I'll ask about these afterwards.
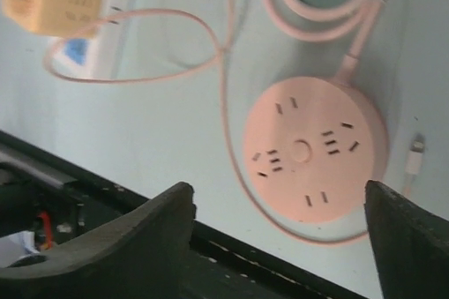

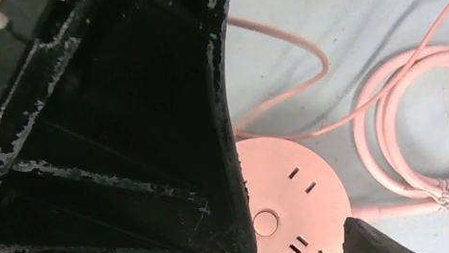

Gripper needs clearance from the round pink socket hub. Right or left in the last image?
Left
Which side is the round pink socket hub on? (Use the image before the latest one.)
Right
